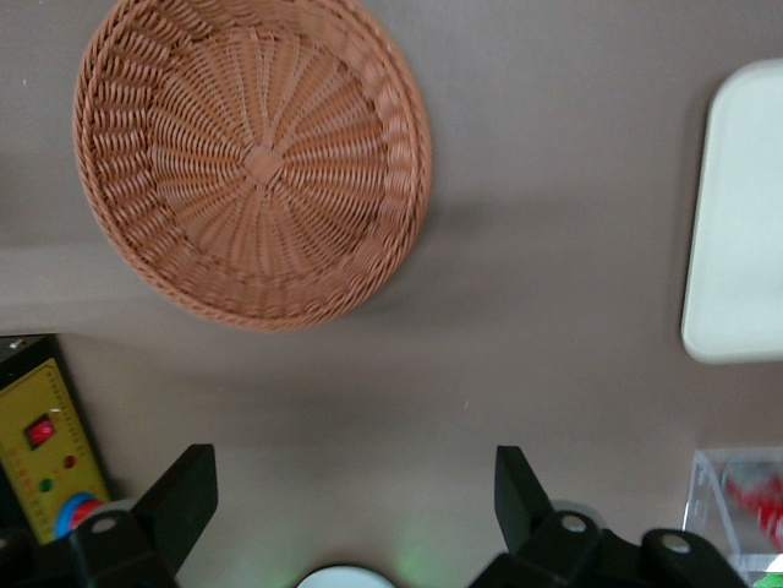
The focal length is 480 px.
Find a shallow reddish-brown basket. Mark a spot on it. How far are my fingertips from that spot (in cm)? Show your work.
Where the fingertips would meet: at (359, 452), depth ≈ 16.3 cm
Shallow reddish-brown basket: at (251, 134), depth ≈ 41.4 cm
Forward = object depth − fingertip depth = 41.4 − 16.3 = 25.1 cm
Right of the fingertips ≈ -11.3 cm
Down from the fingertips ≈ -19.8 cm
Distance = √(forward² + right² + down²) = √(25.1² + (-11.3)² + (-19.8)²) = 33.9 cm
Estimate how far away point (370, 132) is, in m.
0.408
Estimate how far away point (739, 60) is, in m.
0.386
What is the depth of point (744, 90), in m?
0.390
